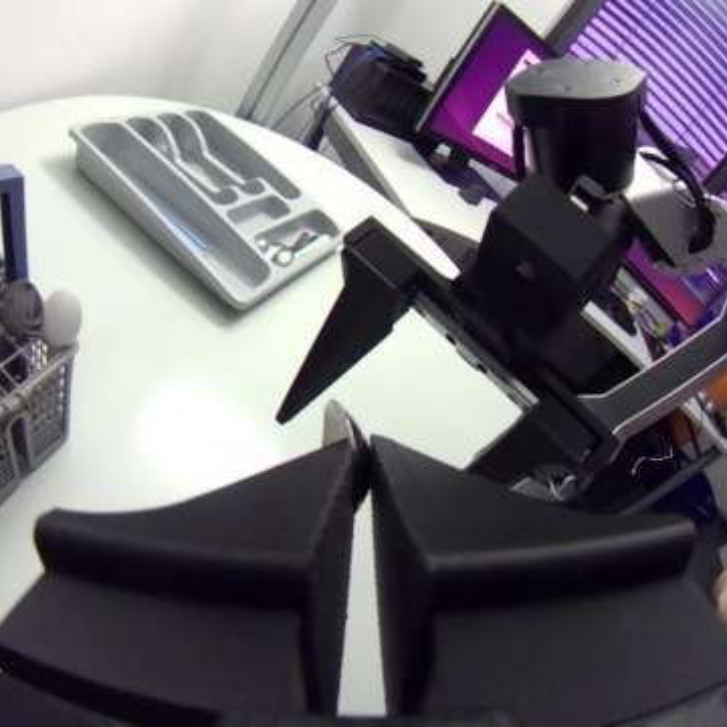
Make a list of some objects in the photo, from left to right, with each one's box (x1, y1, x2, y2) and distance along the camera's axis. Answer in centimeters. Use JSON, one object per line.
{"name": "silver spoon", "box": [0, 281, 44, 339], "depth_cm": 21.2}
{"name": "gray cutlery tray", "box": [71, 111, 341, 309], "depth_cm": 54.3}
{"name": "computer monitor", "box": [416, 2, 557, 188], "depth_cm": 118.9}
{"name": "computer monitor", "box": [624, 244, 715, 327], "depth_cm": 162.2}

